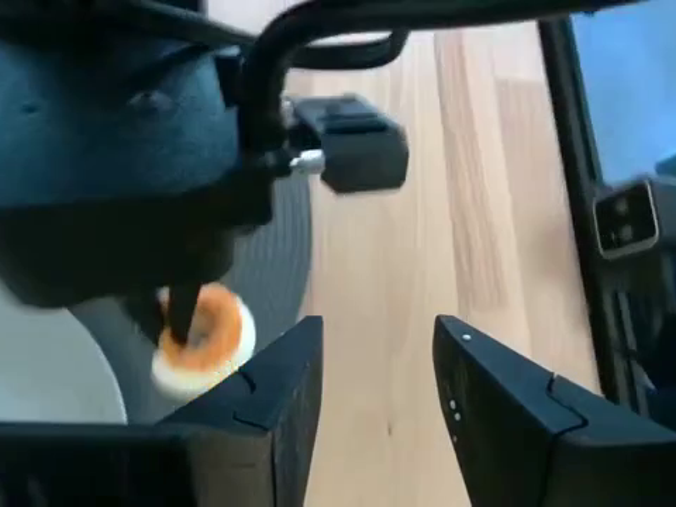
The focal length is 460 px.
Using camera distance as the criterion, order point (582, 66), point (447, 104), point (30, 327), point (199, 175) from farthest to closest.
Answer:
point (582, 66) → point (447, 104) → point (30, 327) → point (199, 175)

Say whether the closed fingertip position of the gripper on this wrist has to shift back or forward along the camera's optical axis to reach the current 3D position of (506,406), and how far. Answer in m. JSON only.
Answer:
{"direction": "back", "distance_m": 0.041}

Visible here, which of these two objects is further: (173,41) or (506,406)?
(173,41)

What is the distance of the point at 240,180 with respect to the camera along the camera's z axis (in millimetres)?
92

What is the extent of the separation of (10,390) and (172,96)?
21.3 cm

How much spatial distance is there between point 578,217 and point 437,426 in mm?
185

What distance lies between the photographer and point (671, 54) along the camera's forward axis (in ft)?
4.453

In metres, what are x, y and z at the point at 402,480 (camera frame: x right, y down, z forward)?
(0.036, 0.129, 0.256)

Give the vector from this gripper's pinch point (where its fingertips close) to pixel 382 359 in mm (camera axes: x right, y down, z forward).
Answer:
(19, 44, 165)

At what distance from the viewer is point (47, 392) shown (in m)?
0.229

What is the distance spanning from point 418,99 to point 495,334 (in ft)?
0.577

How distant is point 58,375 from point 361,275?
17.7cm

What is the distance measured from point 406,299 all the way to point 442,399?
195 mm

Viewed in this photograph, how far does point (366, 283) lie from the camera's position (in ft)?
0.940

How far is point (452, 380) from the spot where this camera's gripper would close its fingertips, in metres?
0.026

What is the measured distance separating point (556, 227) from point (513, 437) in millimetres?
297

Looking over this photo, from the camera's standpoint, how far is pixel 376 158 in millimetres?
150

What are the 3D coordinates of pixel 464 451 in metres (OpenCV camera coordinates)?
(0.023, 0.037, 0.085)

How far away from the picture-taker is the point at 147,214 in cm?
9.1

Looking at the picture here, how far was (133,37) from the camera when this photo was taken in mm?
104

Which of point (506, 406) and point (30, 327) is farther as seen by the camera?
point (30, 327)

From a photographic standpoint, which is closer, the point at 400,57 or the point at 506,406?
the point at 506,406

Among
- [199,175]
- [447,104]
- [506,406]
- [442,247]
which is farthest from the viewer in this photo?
[447,104]

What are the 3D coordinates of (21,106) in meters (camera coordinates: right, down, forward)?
(-0.068, -0.032, 0.095)

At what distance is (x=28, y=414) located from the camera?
0.224 m

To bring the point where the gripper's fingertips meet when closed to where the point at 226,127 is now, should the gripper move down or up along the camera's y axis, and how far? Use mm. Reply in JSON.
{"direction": "up", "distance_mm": 46}

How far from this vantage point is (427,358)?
0.280m
